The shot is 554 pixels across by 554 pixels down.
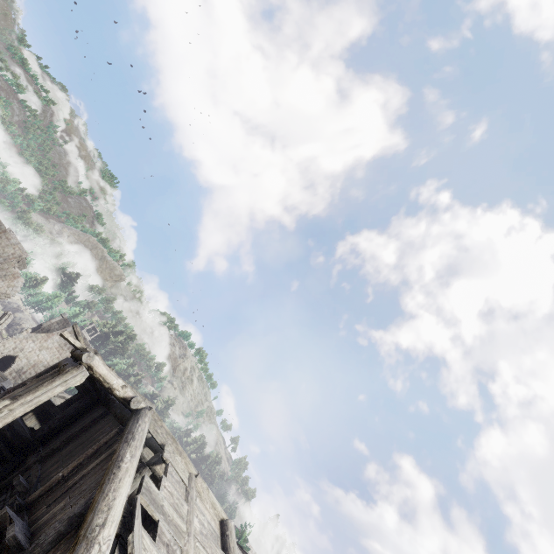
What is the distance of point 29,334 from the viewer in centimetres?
2989

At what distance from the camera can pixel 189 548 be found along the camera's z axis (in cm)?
649

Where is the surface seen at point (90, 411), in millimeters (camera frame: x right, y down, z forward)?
(-7280, 5267, 10858)

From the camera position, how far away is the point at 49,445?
947cm

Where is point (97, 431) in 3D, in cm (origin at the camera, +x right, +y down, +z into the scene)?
(-554, 478, 858)

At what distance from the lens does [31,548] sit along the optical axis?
4759 millimetres

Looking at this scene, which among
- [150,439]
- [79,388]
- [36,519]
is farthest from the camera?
[79,388]

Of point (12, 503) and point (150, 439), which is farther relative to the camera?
point (150, 439)

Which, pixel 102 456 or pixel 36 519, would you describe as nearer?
pixel 36 519

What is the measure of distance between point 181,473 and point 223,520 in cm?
245

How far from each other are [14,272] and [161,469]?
31927 mm

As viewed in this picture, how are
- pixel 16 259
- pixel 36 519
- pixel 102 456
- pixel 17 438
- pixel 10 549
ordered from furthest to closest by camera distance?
pixel 16 259
pixel 17 438
pixel 102 456
pixel 36 519
pixel 10 549

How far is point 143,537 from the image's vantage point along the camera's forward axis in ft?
17.9

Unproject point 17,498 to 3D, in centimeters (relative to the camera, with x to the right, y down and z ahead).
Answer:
(-573, 488, 612)

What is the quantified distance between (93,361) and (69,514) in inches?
141

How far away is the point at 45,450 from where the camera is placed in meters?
9.28

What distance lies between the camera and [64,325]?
119 ft

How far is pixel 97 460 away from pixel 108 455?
275 mm

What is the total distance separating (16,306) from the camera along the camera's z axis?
73645 millimetres

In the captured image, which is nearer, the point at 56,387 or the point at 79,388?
the point at 56,387

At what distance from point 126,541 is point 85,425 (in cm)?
566

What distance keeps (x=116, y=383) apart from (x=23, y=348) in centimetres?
3102

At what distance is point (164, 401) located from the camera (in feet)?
213
